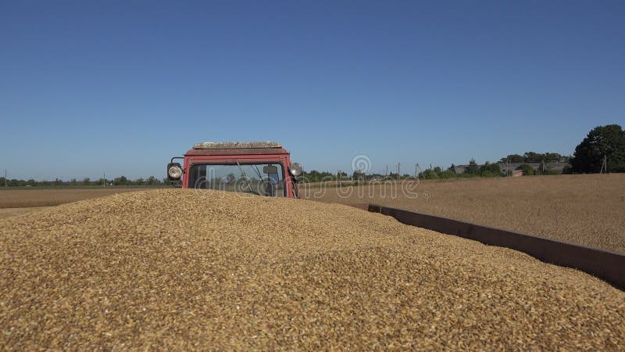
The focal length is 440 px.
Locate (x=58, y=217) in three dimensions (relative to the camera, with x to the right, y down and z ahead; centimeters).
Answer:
(-235, 39, 409)

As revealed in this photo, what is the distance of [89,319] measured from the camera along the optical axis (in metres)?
2.50

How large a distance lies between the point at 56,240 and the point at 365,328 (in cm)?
250

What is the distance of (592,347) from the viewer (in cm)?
238

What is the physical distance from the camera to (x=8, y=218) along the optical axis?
4.72 m

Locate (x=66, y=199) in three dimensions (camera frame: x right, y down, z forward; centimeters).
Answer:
(-904, 85, 1623)

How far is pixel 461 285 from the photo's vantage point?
298cm

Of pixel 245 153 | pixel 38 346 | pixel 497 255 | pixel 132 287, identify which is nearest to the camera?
pixel 38 346

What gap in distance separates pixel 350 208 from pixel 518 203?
7.71 m

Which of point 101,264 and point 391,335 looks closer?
point 391,335

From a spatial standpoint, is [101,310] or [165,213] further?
[165,213]

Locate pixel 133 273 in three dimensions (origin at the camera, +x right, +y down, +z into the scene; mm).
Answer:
(-1203, 652, 2961)

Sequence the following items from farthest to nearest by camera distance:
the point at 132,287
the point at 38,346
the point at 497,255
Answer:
the point at 497,255 → the point at 132,287 → the point at 38,346

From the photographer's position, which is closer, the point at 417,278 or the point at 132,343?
the point at 132,343

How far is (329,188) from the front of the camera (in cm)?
2631

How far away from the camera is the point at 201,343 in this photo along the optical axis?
2.32 metres

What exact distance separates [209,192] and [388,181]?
81.3 feet

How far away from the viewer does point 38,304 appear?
2646 millimetres

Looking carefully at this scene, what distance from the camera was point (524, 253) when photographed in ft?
14.1

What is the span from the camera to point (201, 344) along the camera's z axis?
7.56 ft

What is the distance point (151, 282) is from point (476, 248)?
121 inches

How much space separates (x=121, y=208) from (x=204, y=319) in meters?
2.29

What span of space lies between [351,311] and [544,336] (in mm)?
1080
